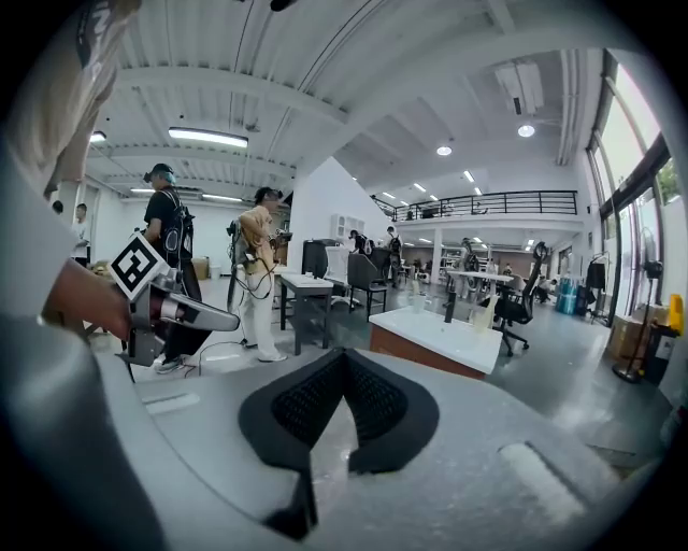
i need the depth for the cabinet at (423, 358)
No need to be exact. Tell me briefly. Looking through the camera, the cabinet at (423, 358) is about 60cm away.
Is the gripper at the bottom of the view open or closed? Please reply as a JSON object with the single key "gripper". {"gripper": "open"}
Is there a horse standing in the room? No, there is not.
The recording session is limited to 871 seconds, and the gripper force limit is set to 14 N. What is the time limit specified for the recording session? The recording session is limited to 871 seconds.
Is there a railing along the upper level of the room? Yes, a dark railing runs along the upper level.
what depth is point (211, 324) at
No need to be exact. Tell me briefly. Point (211, 324) is at a depth of 18cm.
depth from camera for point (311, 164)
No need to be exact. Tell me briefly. In this image, the depth of point (311, 164) is roughly 249cm.
